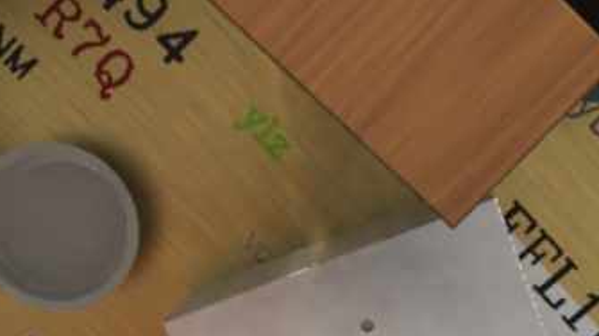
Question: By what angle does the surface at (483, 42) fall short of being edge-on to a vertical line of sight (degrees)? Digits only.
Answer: 90

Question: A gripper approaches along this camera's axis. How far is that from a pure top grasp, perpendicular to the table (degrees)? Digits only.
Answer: 8

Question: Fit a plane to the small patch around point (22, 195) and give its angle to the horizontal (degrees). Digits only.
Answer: 1

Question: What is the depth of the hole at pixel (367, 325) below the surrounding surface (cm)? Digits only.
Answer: 0.4

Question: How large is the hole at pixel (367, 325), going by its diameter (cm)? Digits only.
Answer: 0.5

